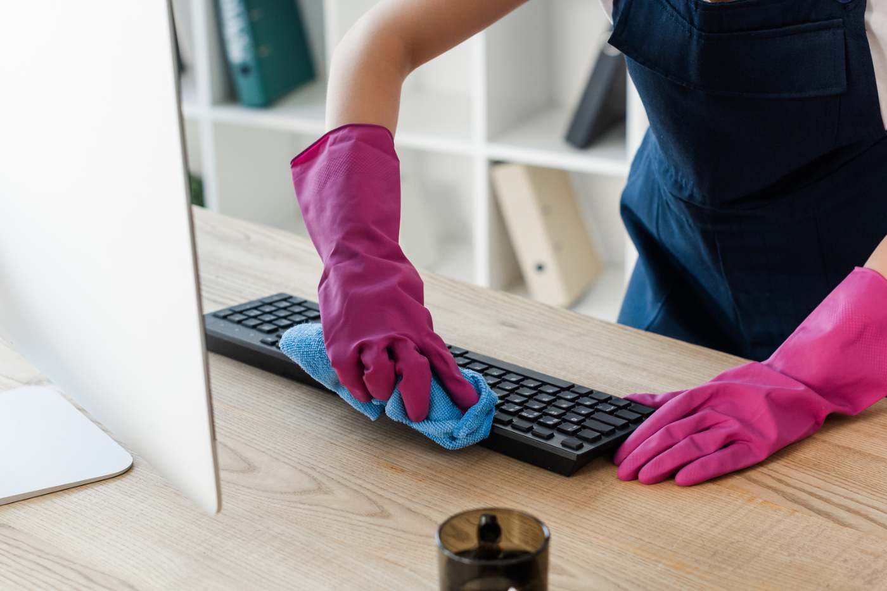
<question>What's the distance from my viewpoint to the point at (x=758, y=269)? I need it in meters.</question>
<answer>Close to 1.745 meters.</answer>
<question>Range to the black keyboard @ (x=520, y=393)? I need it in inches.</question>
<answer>I'd estimate 55.4 inches.</answer>
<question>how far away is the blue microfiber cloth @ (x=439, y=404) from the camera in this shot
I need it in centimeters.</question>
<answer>That's 134.6 centimeters.</answer>
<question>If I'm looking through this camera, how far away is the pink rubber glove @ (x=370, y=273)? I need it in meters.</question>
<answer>Around 1.407 meters.</answer>
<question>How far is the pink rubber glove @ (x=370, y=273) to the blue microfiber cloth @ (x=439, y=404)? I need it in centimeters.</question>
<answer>Roughly 14.8 centimeters in a straight line.</answer>
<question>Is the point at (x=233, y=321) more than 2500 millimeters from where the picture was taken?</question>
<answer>Nope</answer>
